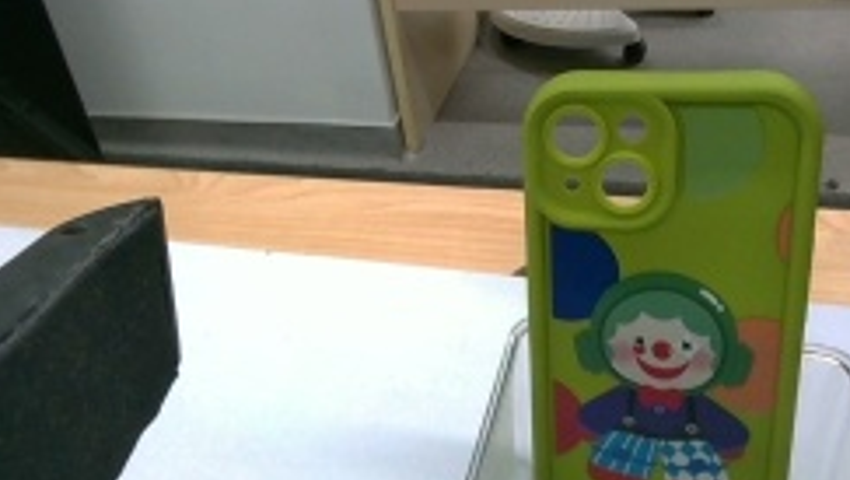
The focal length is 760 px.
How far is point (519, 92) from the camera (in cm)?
183.8
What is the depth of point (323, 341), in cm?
34.7
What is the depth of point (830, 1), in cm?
125.7
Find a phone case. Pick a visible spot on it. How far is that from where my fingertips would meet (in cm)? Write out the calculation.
Where the fingertips would meet: pixel (515, 235), depth: about 11.2 cm
Phone case: pixel (673, 155), depth: about 19.6 cm
Ahead = object depth - fingertip depth = 19.6 - 11.2 = 8.4 cm
Right of the fingertips: about 4.8 cm
Down from the fingertips: about -1.4 cm
Straight-line distance = sqrt(ahead^2 + right^2 + down^2) = sqrt(8.4^2 + 4.8^2 + (-1.4)^2) = 9.8 cm
